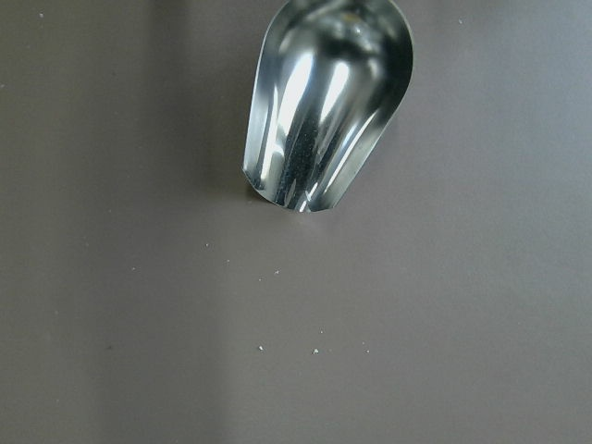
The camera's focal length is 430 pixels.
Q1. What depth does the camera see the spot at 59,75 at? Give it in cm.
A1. Looks like 29.8 cm.

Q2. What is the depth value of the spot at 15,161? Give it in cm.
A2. I'd estimate 29.6 cm.

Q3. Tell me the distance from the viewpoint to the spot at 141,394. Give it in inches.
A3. Estimated at 11.8 in.

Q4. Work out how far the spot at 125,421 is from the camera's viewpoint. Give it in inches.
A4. I'd say 11.8 in.

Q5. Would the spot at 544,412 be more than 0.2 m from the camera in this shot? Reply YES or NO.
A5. YES

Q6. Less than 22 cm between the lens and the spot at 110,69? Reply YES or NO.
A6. NO

